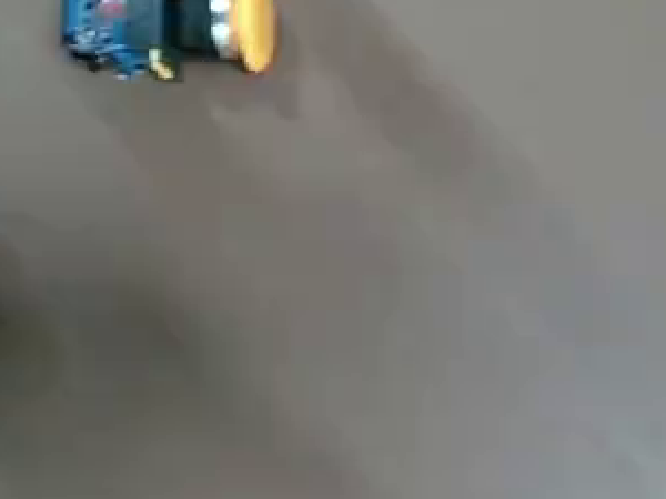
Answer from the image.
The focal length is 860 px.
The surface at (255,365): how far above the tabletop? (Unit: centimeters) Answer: Roughly 0cm
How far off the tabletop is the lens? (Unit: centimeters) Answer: Roughly 35cm
